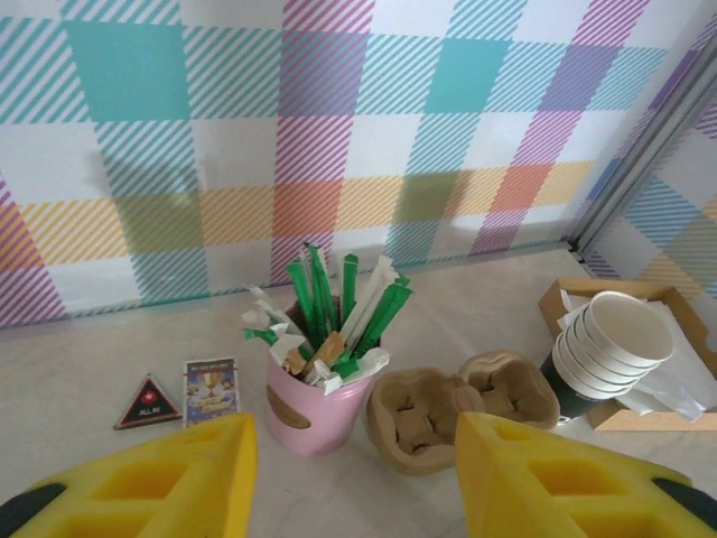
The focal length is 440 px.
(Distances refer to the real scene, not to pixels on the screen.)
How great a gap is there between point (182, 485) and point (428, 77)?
1.667ft

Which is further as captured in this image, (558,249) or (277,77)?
(558,249)

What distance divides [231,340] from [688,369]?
25.09 inches

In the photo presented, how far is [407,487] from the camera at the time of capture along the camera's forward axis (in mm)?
474

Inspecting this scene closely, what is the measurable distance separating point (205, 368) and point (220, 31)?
1.153 ft

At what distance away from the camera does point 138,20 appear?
0.358m

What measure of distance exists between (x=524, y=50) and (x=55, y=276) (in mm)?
609

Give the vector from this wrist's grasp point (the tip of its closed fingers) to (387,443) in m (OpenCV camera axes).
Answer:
(0.034, 0.134, 0.338)

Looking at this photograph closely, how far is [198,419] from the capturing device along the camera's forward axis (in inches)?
18.46

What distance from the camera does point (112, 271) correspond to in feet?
1.757

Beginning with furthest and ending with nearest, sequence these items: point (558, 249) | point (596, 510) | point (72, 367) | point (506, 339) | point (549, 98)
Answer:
1. point (558, 249)
2. point (506, 339)
3. point (549, 98)
4. point (72, 367)
5. point (596, 510)

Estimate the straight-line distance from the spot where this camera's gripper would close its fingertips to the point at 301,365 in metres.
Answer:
0.236

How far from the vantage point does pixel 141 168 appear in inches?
17.87

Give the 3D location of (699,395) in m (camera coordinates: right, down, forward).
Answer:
(0.470, 0.169, 0.589)

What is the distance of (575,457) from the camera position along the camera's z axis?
7.0 centimetres

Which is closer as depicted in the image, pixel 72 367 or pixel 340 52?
pixel 340 52

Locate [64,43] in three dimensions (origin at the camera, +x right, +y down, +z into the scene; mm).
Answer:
(-233, -184, 352)

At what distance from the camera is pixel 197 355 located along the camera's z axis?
538mm

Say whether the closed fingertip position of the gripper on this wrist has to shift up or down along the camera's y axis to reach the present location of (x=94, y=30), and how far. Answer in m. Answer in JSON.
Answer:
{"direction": "up", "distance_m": 0.229}

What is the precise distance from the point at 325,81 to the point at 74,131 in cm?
24.4

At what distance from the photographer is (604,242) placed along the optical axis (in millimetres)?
820

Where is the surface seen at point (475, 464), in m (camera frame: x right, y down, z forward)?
(0.023, 0.036, 0.080)

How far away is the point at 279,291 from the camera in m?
0.645

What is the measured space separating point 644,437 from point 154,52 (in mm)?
710

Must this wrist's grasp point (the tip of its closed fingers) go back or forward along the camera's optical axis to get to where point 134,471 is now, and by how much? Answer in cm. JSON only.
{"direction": "back", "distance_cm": 2.3}

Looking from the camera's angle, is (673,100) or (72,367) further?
(673,100)

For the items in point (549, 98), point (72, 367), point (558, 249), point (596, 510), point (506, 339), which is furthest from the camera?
point (558, 249)
